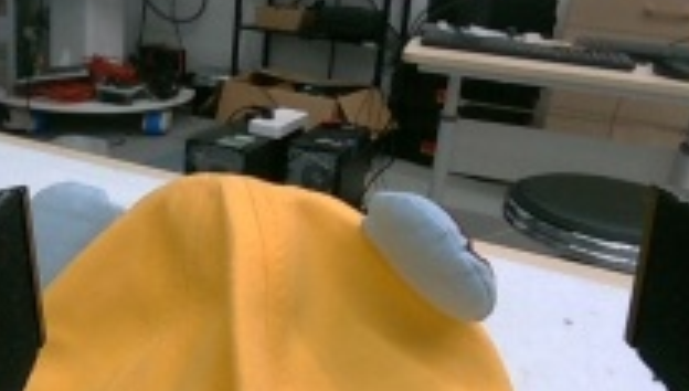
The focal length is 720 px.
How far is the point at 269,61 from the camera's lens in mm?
3498

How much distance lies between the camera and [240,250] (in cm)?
19.6

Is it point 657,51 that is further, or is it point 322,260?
point 657,51

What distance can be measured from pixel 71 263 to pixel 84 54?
3085mm

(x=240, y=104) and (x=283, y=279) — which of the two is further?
(x=240, y=104)

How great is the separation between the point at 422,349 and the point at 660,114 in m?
2.296

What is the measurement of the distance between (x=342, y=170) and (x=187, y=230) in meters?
1.695

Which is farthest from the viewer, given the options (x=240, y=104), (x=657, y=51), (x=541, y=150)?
(x=240, y=104)

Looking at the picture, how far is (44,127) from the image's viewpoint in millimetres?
2871

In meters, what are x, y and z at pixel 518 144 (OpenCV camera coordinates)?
(0.442, -0.134, 1.931)

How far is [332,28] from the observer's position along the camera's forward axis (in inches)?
123.43

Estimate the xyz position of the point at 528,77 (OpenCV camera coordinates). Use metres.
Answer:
(0.351, -0.229, 1.446)

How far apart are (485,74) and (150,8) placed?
98.09 inches

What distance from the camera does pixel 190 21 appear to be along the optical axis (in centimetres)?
355.7

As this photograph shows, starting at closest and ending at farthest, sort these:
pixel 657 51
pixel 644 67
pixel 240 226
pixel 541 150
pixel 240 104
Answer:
pixel 240 226
pixel 644 67
pixel 657 51
pixel 541 150
pixel 240 104

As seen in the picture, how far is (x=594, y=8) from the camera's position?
2.402 metres

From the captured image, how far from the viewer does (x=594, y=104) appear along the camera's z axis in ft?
7.732

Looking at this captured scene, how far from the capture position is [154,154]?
276.6 cm

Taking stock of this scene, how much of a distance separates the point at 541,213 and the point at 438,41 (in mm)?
639

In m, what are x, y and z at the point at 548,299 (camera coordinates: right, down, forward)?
(0.118, 0.061, 0.441)

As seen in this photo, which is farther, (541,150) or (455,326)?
(541,150)

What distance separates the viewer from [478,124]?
191.7 centimetres

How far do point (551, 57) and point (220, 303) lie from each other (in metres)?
1.466
